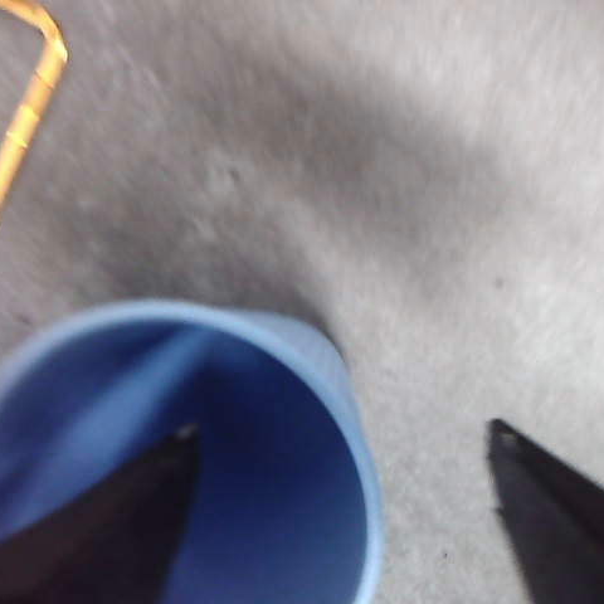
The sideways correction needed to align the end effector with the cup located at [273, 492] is 2.2 cm to the left.
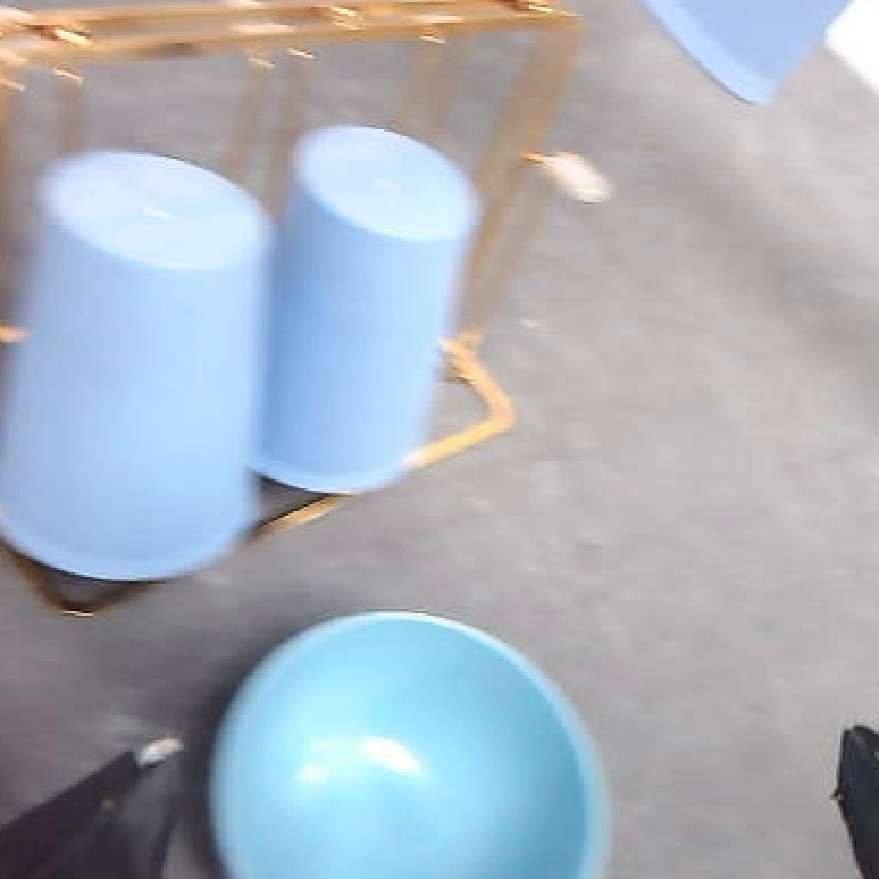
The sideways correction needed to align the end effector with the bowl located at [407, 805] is 3.6 cm to the left.
